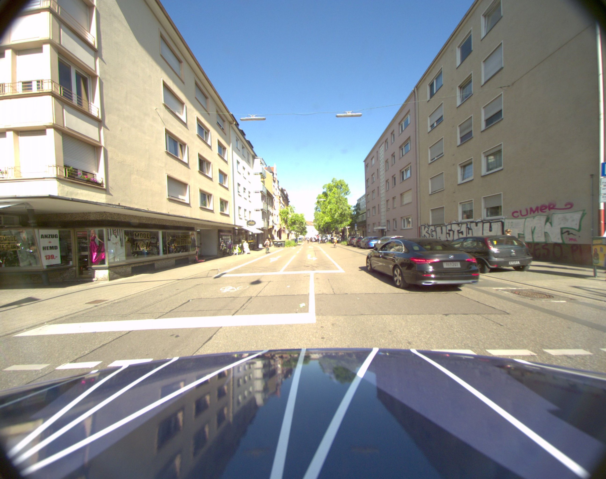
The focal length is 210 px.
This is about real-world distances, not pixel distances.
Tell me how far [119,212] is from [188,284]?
377 cm

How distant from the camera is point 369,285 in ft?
23.5

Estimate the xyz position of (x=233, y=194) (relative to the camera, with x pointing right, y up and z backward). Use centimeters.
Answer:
(-778, 528, -2351)

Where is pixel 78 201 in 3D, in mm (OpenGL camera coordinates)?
(-8182, 1462, -7722)

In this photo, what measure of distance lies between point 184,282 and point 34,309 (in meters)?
4.01

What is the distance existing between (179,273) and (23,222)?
231 inches

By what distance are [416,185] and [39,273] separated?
25.7 metres

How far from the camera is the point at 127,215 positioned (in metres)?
9.36

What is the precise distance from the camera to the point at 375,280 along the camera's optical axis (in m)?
7.91

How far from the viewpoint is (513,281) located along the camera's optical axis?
7.15 m

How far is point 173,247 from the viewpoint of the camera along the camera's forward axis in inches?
583

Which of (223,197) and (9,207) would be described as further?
(223,197)

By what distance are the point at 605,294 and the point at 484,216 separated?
8.98 m

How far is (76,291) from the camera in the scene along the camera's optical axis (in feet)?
25.4

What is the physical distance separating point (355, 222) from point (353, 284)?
115 ft

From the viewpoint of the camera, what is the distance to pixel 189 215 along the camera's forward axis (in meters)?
14.7

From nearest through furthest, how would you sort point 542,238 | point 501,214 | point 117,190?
point 117,190 < point 542,238 < point 501,214

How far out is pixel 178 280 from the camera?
9.43 m

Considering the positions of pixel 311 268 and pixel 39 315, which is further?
pixel 311 268

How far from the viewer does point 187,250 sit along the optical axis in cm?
1563

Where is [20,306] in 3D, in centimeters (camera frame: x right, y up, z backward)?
(-816, -185, -612)

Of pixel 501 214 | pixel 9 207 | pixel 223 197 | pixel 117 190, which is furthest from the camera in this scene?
pixel 223 197

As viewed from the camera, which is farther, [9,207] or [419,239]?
[419,239]
